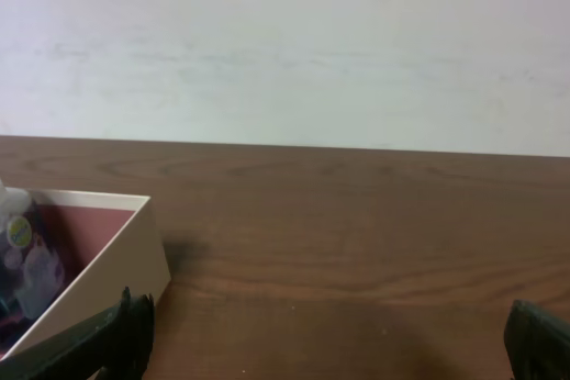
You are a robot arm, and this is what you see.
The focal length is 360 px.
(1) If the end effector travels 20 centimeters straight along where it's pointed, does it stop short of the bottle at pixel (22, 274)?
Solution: no
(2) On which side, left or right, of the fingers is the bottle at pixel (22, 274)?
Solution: left
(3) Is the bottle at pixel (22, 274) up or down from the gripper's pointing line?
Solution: down
